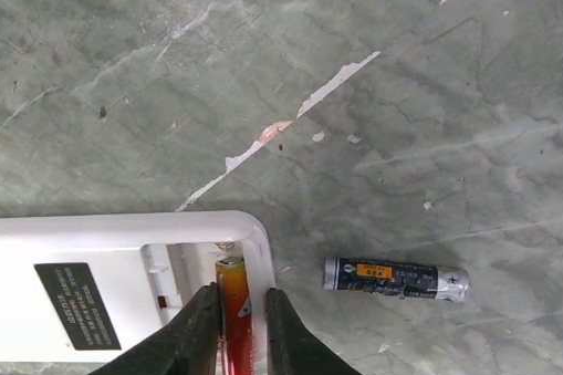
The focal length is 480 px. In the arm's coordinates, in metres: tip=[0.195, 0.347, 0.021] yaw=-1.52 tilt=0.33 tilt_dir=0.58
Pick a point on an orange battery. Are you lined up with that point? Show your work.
Orange battery: pixel (237, 343)
Where the gripper would land: (242, 296)
Offset right in the picture ≈ 0.000 m
Offset up in the picture ≈ -0.011 m
Picture right, in the arm's axes = (cos(yaw), sin(yaw)) = (cos(-1.52), sin(-1.52)) = (0.051, -0.999)
Picture up, in the arm's axes = (-sin(yaw), cos(yaw)) = (0.999, 0.051)
Move = offset right × picture right + offset up × picture up = 0.000 × (0.051, -0.999) + (-0.011) × (0.999, 0.051) = (-0.011, -0.001) m
Goal = tip + move = (0.195, 0.347) + (-0.011, -0.001) = (0.184, 0.346) m
Length of the move = √((-0.011)² + (-0.001)²) = 0.011 m
Lined up (within 0.02 m)? 0.011 < 0.02, so yes
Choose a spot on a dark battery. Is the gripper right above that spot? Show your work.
Dark battery: pixel (387, 278)
Where the gripper would land: (242, 296)
Offset right in the picture ≈ 0.043 m
Offset up in the picture ≈ 0.011 m
Picture right, in the arm's axes = (cos(yaw), sin(yaw)) = (cos(-1.52), sin(-1.52)) = (0.051, -0.999)
Picture up, in the arm's axes = (-sin(yaw), cos(yaw)) = (0.999, 0.051)
Move = offset right × picture right + offset up × picture up = 0.043 × (0.051, -0.999) + 0.011 × (0.999, 0.051) = (0.013, -0.042) m
Goal = tip + move = (0.195, 0.347) + (0.013, -0.042) = (0.208, 0.305) m
Length of the move = √(0.013² + (-0.042)²) = 0.044 m
Lined up (within 0.02 m)? 0.044 ≥ 0.02, so no
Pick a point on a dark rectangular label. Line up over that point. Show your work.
Dark rectangular label: pixel (68, 282)
Where the gripper would land: (242, 296)
Offset right in the picture ≈ -0.052 m
Offset up in the picture ≈ 0.006 m
Picture right, in the arm's axes = (cos(yaw), sin(yaw)) = (cos(-1.52), sin(-1.52)) = (0.051, -0.999)
Picture up, in the arm's axes = (-sin(yaw), cos(yaw)) = (0.999, 0.051)
Move = offset right × picture right + offset up × picture up = -0.052 × (0.051, -0.999) + 0.006 × (0.999, 0.051) = (0.003, 0.052) m
Goal = tip + move = (0.195, 0.347) + (0.003, 0.052) = (0.198, 0.399) m
Length of the move = √(0.003² + 0.052²) = 0.052 m
Lined up to begin with (within 0.02 m)? 0.052 ≥ 0.02, so no
